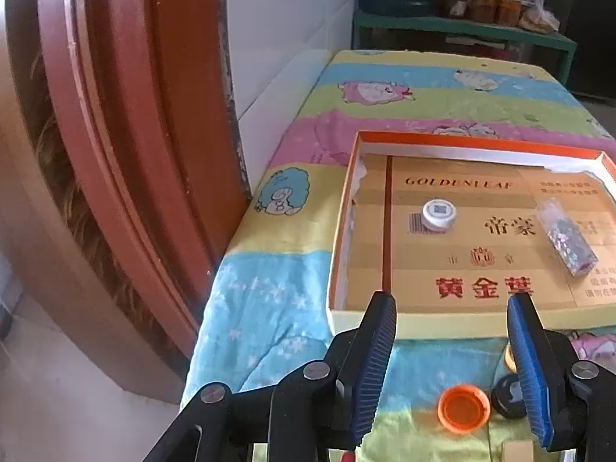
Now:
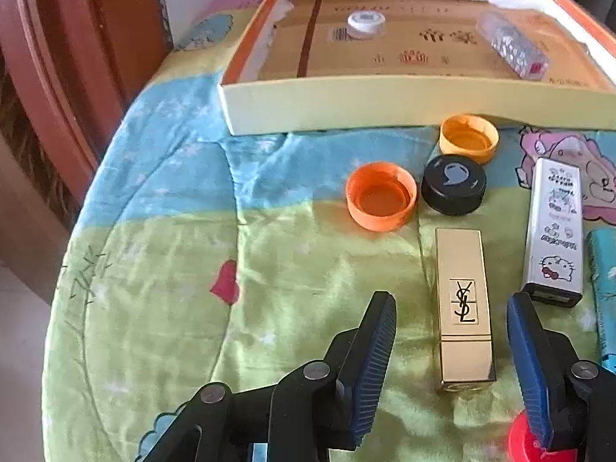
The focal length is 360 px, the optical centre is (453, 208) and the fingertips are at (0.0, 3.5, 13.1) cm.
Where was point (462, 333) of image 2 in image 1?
out of view
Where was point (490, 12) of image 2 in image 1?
[548, 193]
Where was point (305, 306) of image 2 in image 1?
out of view
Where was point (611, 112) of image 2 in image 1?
out of view
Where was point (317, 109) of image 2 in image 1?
[411, 331]
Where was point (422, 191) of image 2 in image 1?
[491, 403]
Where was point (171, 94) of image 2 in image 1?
[263, 271]
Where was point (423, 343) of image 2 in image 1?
out of view
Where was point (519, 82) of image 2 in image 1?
[573, 304]
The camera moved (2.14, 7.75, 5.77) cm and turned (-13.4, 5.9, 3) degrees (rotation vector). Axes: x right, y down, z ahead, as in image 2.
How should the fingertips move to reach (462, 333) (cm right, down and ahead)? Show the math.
In image 1: out of view, so can't triangulate
Depth by eye ≈ 11.4 cm
Right of the camera = (x − centre x) × depth ÷ focal length = (462 − 453) × 11.4 ÷ 360 = 0.3 cm
Down from the camera = (y − centre y) × depth ÷ focal length = (333 − 208) × 11.4 ÷ 360 = 4.0 cm
From the fingertips = (right, down, depth) − fingertips = (0.3, 4.0, 11.4) − (0.0, 3.5, 13.1) = (0.3, 0.5, -1.7) cm
If I closed now, would that point be between the fingertips? yes
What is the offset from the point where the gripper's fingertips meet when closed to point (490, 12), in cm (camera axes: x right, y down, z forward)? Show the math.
In image 1: (548, 193)
Lens distortion: too large to triangulate
Depth by eye ≈ 27.4 cm
Right of the camera ≈ 3.2 cm
Down from the camera ≈ -16.8 cm
From the fingertips = (right, down, depth) − fingertips = (3.2, -16.8, 27.4) − (0.0, 3.5, 13.1) = (3.2, -20.3, 14.3) cm
If I closed now, would that point be between the fingertips? no
